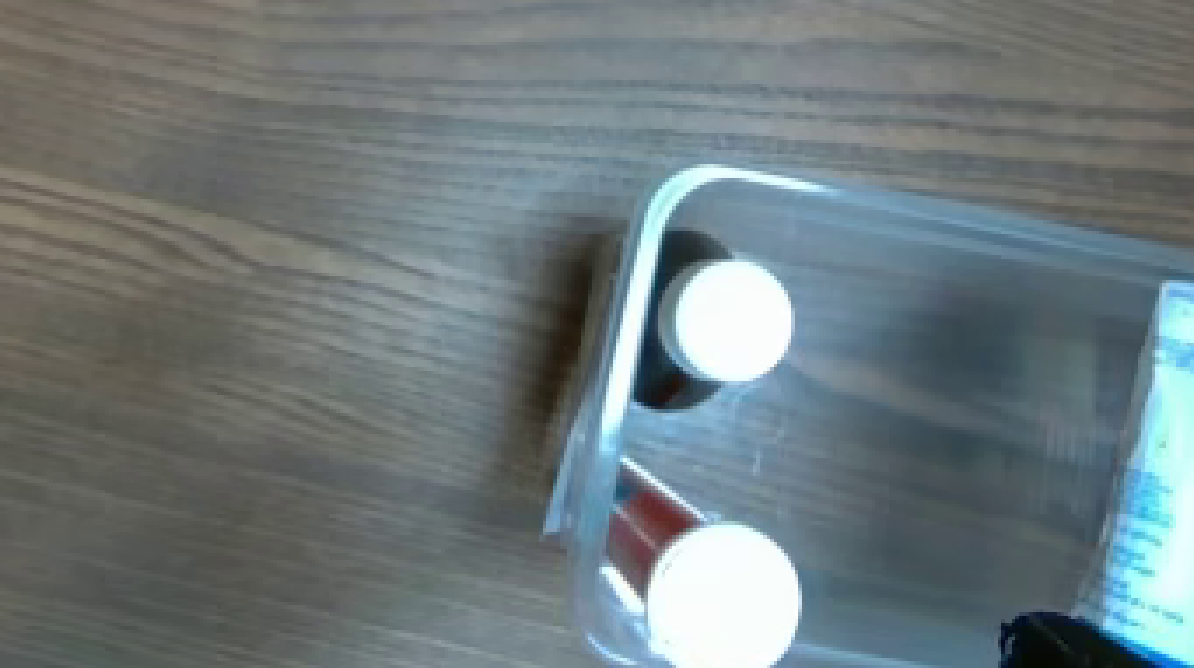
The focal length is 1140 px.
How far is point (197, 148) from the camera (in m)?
0.382
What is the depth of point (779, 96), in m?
0.399
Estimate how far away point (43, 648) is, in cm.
36.9
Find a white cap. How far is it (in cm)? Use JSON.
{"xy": [726, 578], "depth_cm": 24.5}
